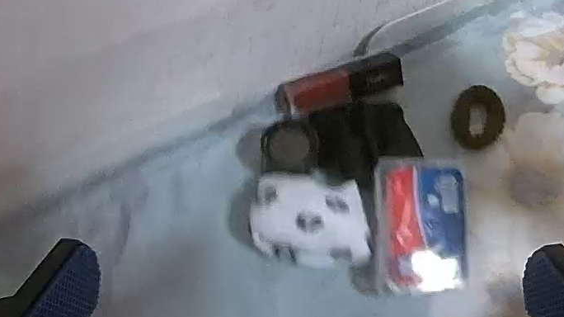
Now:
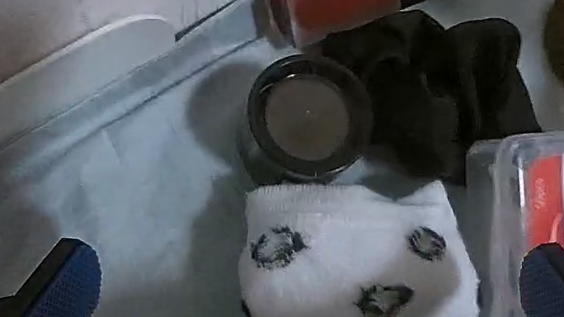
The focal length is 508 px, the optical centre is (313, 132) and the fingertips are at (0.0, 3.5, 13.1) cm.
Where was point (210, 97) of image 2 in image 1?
[249, 141]
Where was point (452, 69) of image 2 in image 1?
[361, 124]
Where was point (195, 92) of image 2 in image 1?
[241, 137]
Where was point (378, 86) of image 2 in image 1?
[326, 133]
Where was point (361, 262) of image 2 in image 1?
[301, 204]
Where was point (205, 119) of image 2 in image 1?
[246, 151]
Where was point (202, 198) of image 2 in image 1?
[239, 188]
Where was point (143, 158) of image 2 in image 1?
[211, 166]
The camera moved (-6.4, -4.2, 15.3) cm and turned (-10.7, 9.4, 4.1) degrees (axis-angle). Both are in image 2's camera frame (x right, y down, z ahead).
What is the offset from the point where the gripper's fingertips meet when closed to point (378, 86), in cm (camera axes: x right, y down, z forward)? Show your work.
In image 1: (326, 133)
Lens distortion: small
Without the rotation = (326, 133) rotated by (10.7, -9.4, -4.1) degrees = (238, 39)
Disparity in x = 238 - 378 = -140 px
Pixels from centre = 238 - 313 = -75 px
Depth = (focal length * move right - pixels from centre * move ahead) / disparity = (508 * (-6.4) - (-75) * 15.3) / (-140) = (-3251.2 - (-1147.5)) / (-140) = -2103.7 / (-140) = 15.0 cm
Right of the camera = (x - centre x) * depth / focal length = (378 - 313) * 15.0 / 508 = 1.9 cm
Down from the camera = (y - centre y) * depth / focal length = (86 - 132) * 15.0 / 508 = -1.4 cm
Offset = (right, down, depth) - fingertips = (1.9, -1.4, 15.0) - (0.0, 3.5, 13.1) = (1.9, -4.9, 1.9) cm
If I closed now, would that point be between the fingertips? no
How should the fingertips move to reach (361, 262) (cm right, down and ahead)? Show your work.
In image 1: (301, 204)
Lens distortion: small
Without the rotation = (301, 204) rotated by (10.7, -9.4, -4.1) degrees = (219, 113)
Disparity in y = 113 - 262 = -149 px
Pixels from centre = 113 - 132 = -19 px
Depth = (focal length * move down - pixels from centre * move ahead) / disparity = (508 * (-4.2) - (-19) * 15.3) / (-149) = (-2133.6 - (-290.7)) / (-149) = -1842.9 / (-149) = 12.4 cm
Right of the camera = (x - centre x) * depth / focal length = (361 - 313) * 12.4 / 508 = 1.2 cm
Down from the camera = (y - centre y) * depth / focal length = (262 - 132) * 12.4 / 508 = 3.2 cm
Offset = (right, down, depth) - fingertips = (1.2, 3.2, 12.4) - (0.0, 3.5, 13.1) = (1.2, -0.3, -0.7) cm
If I closed now, would that point be between the fingertips? yes
